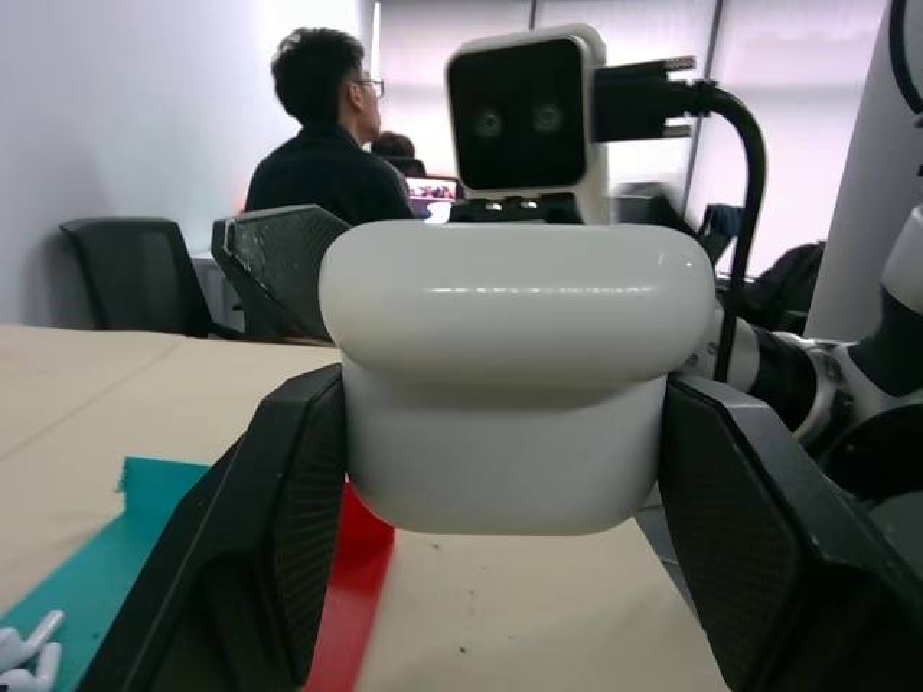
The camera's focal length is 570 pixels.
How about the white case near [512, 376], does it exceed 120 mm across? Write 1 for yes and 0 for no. 0
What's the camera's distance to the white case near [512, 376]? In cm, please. I'd say 7.8 cm.
